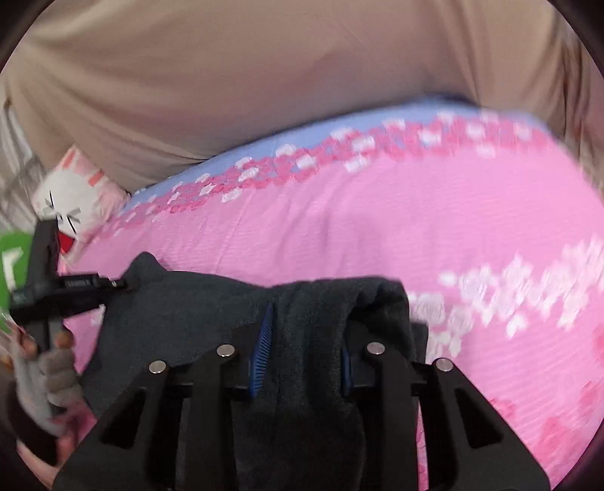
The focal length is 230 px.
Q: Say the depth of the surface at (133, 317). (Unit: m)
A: Maybe 0.199 m.
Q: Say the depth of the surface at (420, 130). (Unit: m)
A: Maybe 0.284 m.
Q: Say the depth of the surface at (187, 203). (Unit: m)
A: Maybe 0.383 m.
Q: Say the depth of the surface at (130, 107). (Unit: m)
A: Maybe 0.328 m.
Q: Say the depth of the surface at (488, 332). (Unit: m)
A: Maybe 0.106 m.
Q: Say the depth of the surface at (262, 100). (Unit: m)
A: Maybe 0.352 m.
